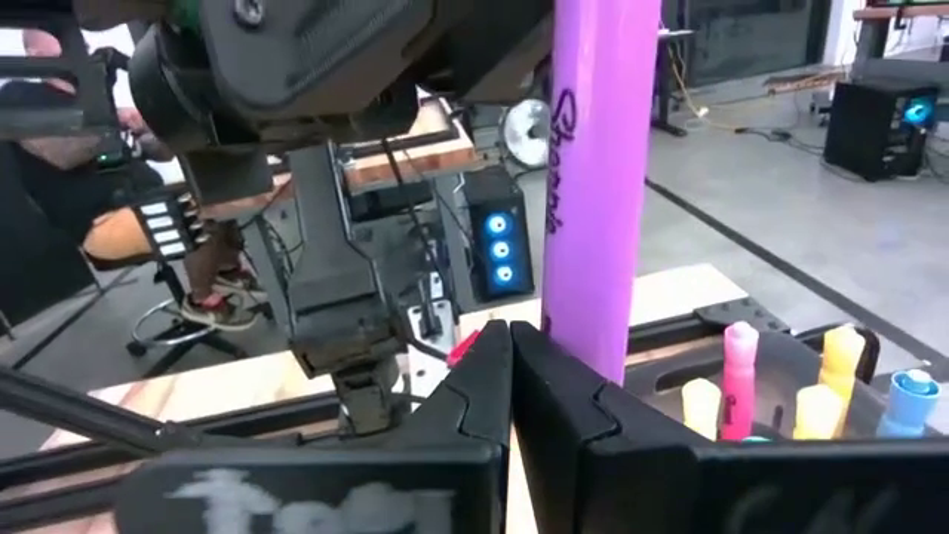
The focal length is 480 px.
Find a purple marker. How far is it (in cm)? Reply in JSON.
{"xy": [604, 28], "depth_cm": 7.6}
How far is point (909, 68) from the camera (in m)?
2.647
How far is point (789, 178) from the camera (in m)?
2.897
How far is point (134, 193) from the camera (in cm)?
140.6
